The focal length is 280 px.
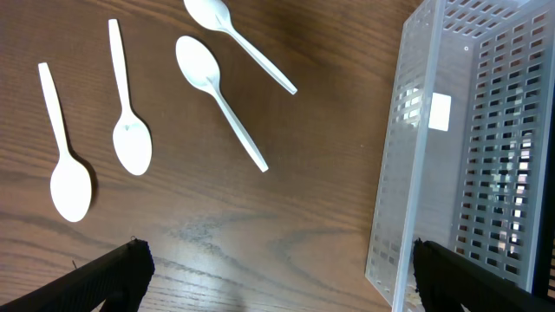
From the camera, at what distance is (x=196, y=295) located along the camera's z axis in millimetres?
300

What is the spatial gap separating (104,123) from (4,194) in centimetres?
11.7

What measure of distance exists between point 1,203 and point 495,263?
504 millimetres

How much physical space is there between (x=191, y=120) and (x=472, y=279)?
0.29m

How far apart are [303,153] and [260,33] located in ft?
0.48

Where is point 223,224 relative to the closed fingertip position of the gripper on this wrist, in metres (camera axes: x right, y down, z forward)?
(-0.061, 0.041, 0.212)

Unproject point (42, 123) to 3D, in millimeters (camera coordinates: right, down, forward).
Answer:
(-244, -34, 287)

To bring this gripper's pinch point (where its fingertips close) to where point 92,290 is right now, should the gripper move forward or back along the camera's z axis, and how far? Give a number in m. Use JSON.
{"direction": "back", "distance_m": 0.027}

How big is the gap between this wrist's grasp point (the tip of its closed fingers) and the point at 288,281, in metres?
0.24

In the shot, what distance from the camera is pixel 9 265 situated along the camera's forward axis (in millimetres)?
278

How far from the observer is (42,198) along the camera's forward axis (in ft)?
0.93

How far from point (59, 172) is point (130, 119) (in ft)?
0.29

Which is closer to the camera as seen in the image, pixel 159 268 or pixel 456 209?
pixel 159 268

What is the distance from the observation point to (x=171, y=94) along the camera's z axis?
30.7 centimetres

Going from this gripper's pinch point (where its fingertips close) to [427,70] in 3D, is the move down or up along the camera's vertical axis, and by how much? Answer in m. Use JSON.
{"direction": "up", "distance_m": 0.113}

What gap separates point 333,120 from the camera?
0.33m

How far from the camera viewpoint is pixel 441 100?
0.35 m

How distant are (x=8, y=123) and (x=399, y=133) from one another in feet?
1.32

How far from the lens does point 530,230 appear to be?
258 mm

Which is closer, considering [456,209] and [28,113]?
[28,113]

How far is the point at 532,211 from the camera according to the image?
259 mm

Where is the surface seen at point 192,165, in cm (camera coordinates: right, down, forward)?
(-9.4, 1.0, 30.6)

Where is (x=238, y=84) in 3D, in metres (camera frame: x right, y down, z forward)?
(-0.046, -0.081, 0.317)

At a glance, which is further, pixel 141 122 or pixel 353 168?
pixel 353 168

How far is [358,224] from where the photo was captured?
32.9 cm
